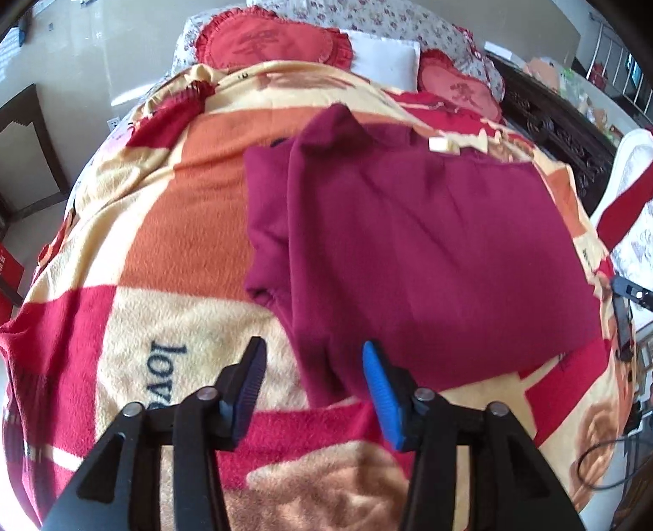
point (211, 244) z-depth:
18.1cm
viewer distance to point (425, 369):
15.1cm
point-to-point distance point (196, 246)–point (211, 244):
1.2cm
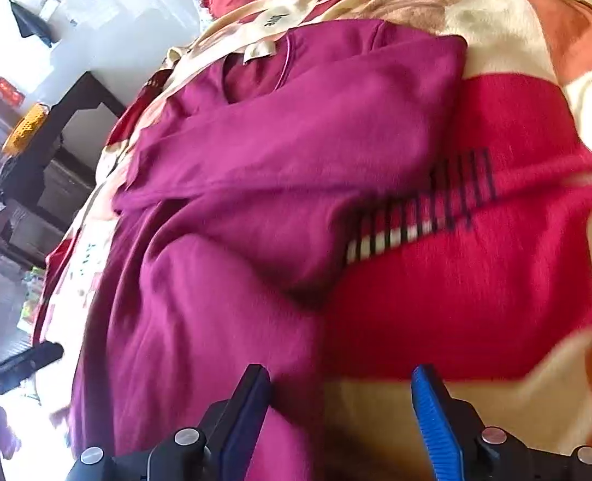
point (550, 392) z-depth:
9.8cm
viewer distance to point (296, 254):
20.9cm
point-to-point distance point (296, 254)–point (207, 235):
9.7cm
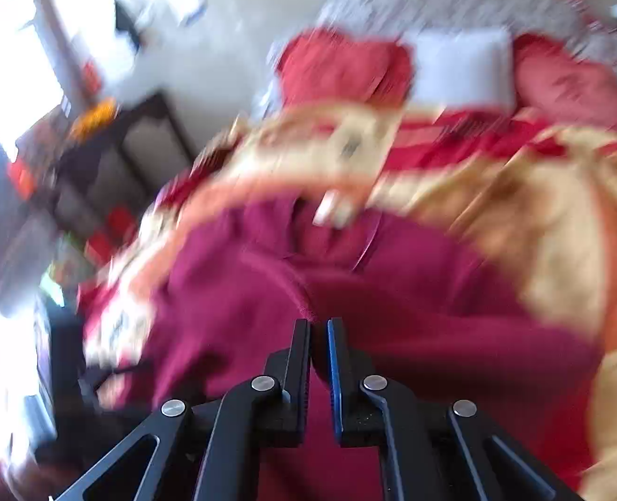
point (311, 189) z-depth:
36.1cm
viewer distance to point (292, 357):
9.5cm
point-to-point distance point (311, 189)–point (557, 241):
29.0cm
